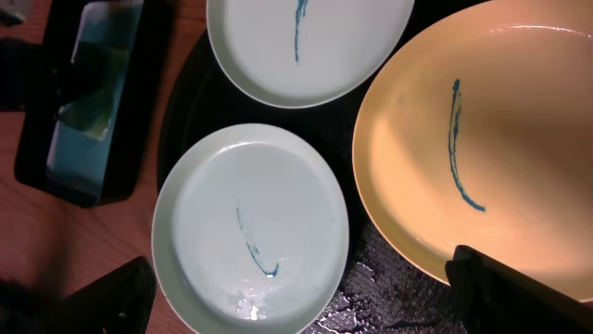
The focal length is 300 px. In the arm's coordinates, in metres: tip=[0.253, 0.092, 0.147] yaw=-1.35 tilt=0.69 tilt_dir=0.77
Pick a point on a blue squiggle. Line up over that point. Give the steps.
Blue squiggle: pixel (454, 124)
Where the gripper would land: (373, 237)
Error right in the image ≈ 0.061 m
Error up in the image ≈ 0.080 m
Image right, in the arm's axes = (cos(yaw), sin(yaw)) = (cos(-1.35), sin(-1.35)) = (0.219, -0.976)
Image up, in the arm's axes = (-sin(yaw), cos(yaw)) = (0.976, 0.219)
Move = error right × image right + error up × image up = 0.061 × (0.219, -0.976) + 0.080 × (0.976, 0.219) = (0.091, -0.042) m
Goal = tip + move = (0.253, 0.092) + (0.091, -0.042) = (0.344, 0.050) m
Distance to move = √(0.091² + (-0.042)²) = 0.100 m
Lined up before the move (within 0.02 m)? 0.100 ≥ 0.02, so no
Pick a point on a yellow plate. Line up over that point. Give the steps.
Yellow plate: pixel (473, 147)
Where the gripper would land: (373, 237)
Error right in the image ≈ 0.071 m
Error up in the image ≈ 0.063 m
Image right, in the arm's axes = (cos(yaw), sin(yaw)) = (cos(-1.35), sin(-1.35)) = (0.219, -0.976)
Image up, in the arm's axes = (-sin(yaw), cos(yaw)) = (0.976, 0.219)
Move = error right × image right + error up × image up = 0.071 × (0.219, -0.976) + 0.063 × (0.976, 0.219) = (0.077, -0.055) m
Goal = tip + move = (0.253, 0.092) + (0.077, -0.055) = (0.330, 0.037) m
Distance to move = √(0.077² + (-0.055)²) = 0.095 m
Lined up before the move (within 0.02 m)? 0.095 ≥ 0.02, so no
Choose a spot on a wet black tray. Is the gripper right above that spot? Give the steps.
Wet black tray: pixel (390, 300)
Where the gripper would land: (373, 237)
Error right in the image ≈ 0.011 m
Error up in the image ≈ -0.047 m
Image right, in the arm's axes = (cos(yaw), sin(yaw)) = (cos(-1.35), sin(-1.35)) = (0.219, -0.976)
Image up, in the arm's axes = (-sin(yaw), cos(yaw)) = (0.976, 0.219)
Move = error right × image right + error up × image up = 0.011 × (0.219, -0.976) + (-0.047) × (0.976, 0.219) = (-0.043, -0.021) m
Goal = tip + move = (0.253, 0.092) + (-0.043, -0.021) = (0.210, 0.071) m
Distance to move = √((-0.043)² + (-0.021)²) = 0.048 m
Lined up (within 0.02 m)? 0.048 ≥ 0.02, so no
